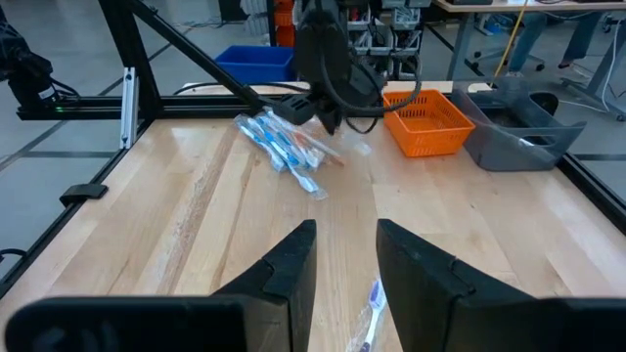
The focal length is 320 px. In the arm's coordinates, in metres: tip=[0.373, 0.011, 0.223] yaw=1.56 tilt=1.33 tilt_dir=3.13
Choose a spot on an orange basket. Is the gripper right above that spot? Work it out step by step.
Orange basket: at (435, 140)
Where the gripper would land: below the picture
Error right in the picture ≈ 0.177 m
Error up in the picture ≈ 0.364 m
Picture right, in the arm's axes = (cos(yaw), sin(yaw)) = (cos(1.56), sin(1.56)) = (0.011, 1.000)
Picture up, in the arm's axes = (-sin(yaw), cos(yaw)) = (-1.000, 0.011)
Move = error right * picture right + error up * picture up = 0.177 * (0.011, 1.000) + 0.364 * (-1.000, 0.011) = (-0.362, 0.181) m
Goal = tip + move = (0.373, 0.011) + (-0.362, 0.181) = (0.011, 0.192) m
Length of the move = sqrt((-0.362)^2 + 0.181^2) = 0.405 m
Lined up (within 0.02 m)? 0.405 >= 0.02, so no
